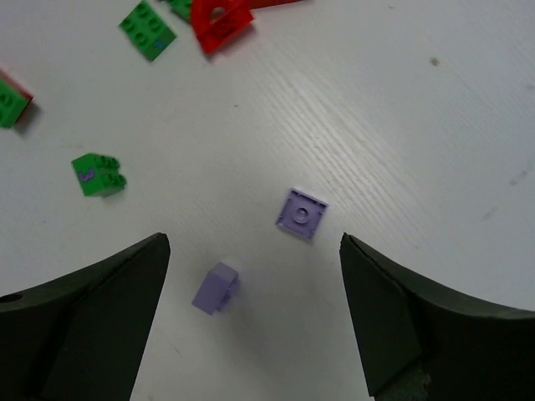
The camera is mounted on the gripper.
Suppose a hand presses on the camera-view left side of the green wedge brick at (145,29) and shoves it sideways; will the green wedge brick at (145,29) go toward the gripper or away from the gripper?
[a] away from the gripper [b] toward the gripper

[b] toward the gripper

Measuring x from the photo's centre, increasing to the left, is the green wedge brick at (145,29)'s horizontal error positive or negative?
[a] negative [b] positive

[b] positive

